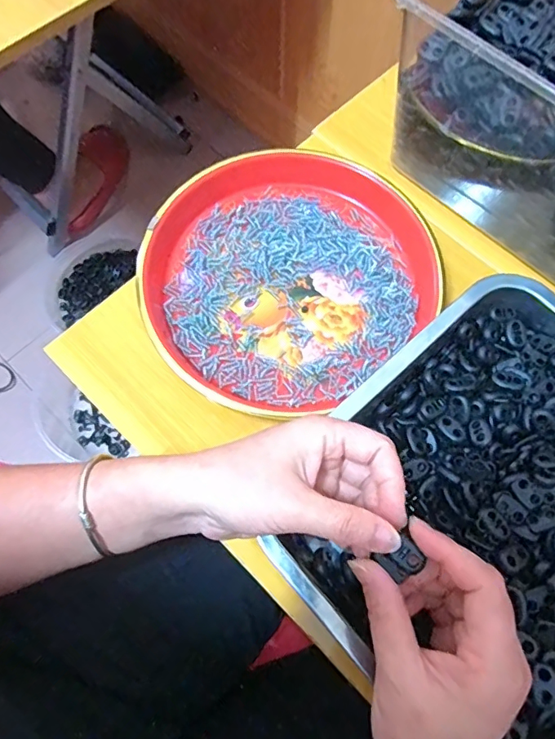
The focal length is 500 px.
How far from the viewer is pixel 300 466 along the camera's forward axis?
0.26 meters

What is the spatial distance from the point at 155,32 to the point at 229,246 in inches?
35.54

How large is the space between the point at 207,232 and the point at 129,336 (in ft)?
0.35

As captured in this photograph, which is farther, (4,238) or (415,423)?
(4,238)

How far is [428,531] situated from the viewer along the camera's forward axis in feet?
0.79

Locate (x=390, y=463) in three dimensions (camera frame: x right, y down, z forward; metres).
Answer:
(0.058, 0.049, 0.257)

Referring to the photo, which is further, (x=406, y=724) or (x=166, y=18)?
(x=166, y=18)

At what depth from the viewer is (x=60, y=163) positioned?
2.798ft

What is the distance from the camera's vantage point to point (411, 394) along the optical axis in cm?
34.5

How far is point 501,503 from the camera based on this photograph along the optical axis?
309mm

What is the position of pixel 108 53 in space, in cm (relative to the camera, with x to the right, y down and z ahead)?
(-35.0, -65.3, 103.1)

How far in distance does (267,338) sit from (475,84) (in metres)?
0.23

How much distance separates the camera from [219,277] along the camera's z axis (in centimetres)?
39.3

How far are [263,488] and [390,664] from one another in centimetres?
10.0

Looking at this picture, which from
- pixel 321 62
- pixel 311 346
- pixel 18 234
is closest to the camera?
pixel 311 346

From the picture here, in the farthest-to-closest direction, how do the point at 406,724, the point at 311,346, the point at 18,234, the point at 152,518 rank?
the point at 18,234 → the point at 311,346 → the point at 152,518 → the point at 406,724

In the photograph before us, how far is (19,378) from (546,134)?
880 millimetres

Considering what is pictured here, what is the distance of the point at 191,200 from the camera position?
1.319ft

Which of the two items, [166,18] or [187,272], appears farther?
[166,18]

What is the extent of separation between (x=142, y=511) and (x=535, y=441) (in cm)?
24.3

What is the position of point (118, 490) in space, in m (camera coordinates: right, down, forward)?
(-0.082, 0.063, 0.259)

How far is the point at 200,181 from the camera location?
0.40 m

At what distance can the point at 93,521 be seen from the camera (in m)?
0.26
